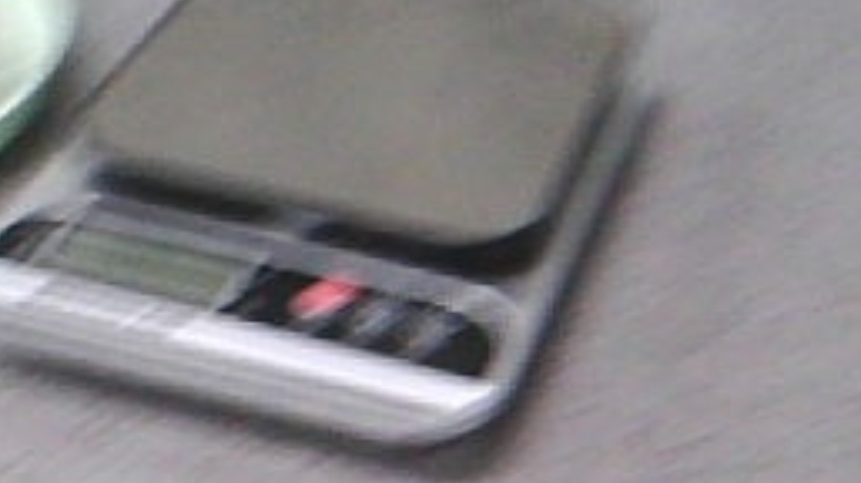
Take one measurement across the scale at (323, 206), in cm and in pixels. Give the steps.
Real size ≈ 14.2 cm
Opposite edges: (83, 117), (583, 241)
Size in the image = √((583 − 83)² + (241 − 117)²) = 515 px
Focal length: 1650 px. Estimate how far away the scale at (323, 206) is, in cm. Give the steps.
Depth = focal length × real size / size in the image = 1650 × 14.2 / 515 = 45.5 cm
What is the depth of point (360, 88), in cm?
47.2
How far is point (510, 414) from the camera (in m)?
0.424
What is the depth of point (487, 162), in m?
0.445
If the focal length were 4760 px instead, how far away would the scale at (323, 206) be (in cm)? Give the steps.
Depth = focal length × real size / size in the image = 4760 × 14.2 / 515 = 131.2 cm
